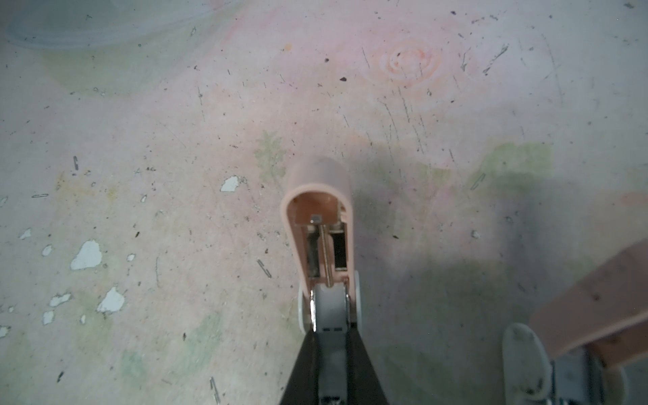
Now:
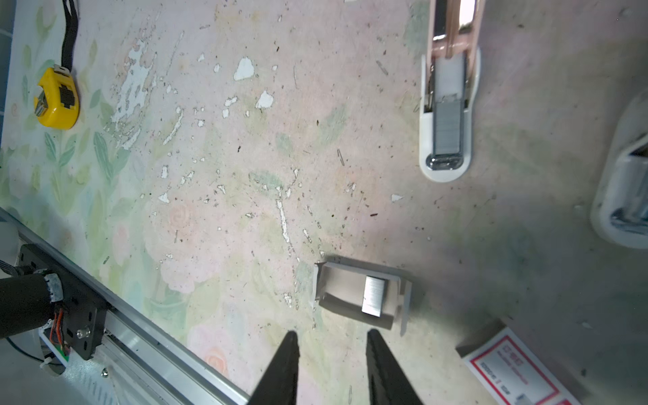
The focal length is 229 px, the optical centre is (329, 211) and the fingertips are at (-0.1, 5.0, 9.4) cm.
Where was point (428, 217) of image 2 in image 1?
out of view
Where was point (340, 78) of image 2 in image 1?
[214, 277]
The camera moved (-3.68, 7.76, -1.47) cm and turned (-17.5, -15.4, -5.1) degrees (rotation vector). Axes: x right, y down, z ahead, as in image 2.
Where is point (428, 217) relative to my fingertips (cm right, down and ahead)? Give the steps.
Same point in image 1: out of view, so can't triangulate
Depth ≈ 14.3 cm
Right of the camera = (x - centre x) * depth / focal length = (428 - 329) * 14.3 / 229 = 6.2 cm
Down from the camera = (y - centre y) * depth / focal length = (217 - 211) * 14.3 / 229 = 0.4 cm
Offset = (right, down, depth) - fingertips = (6.2, 0.4, 14.3) - (-0.1, 5.0, 9.4) = (6.3, -4.6, 4.9) cm
Between the fingers? no
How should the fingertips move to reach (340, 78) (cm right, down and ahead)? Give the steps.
Same point in image 1: (214, 277)
Lens distortion: small, but non-square pixels can throw off triangulation
Depth ≈ 16.4 cm
Right of the camera ≈ 0.8 cm
Down from the camera ≈ -9.0 cm
Offset = (right, down, depth) - fingertips = (0.8, -9.0, 16.4) - (-0.1, 5.0, 9.4) = (0.9, -14.0, 7.0) cm
Between the fingers? no
